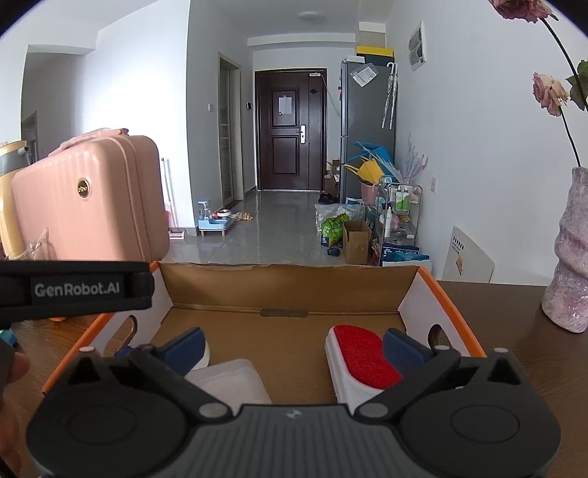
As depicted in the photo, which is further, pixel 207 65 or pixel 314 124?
pixel 314 124

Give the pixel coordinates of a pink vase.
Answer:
(569, 257)

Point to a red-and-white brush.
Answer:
(360, 360)

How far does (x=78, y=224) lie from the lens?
292mm

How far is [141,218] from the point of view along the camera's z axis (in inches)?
13.69

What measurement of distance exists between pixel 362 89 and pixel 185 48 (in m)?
1.779

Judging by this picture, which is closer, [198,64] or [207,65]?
[198,64]

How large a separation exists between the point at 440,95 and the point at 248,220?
246.0cm

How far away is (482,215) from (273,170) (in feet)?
12.881

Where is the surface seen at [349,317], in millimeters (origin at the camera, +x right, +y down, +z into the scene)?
(66, 63, 327)

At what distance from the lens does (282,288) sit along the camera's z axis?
320mm

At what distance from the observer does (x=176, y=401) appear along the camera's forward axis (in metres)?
0.058

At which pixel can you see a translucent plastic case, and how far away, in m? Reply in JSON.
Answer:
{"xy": [231, 379], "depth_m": 0.190}

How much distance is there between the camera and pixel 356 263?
209.9 centimetres

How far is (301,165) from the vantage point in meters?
4.313

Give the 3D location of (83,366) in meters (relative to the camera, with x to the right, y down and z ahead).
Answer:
(-0.067, 0.032, 0.063)

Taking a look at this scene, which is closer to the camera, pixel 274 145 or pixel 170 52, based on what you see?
pixel 170 52

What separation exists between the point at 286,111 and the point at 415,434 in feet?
15.255

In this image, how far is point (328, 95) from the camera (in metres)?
3.718

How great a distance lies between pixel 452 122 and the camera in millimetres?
1125
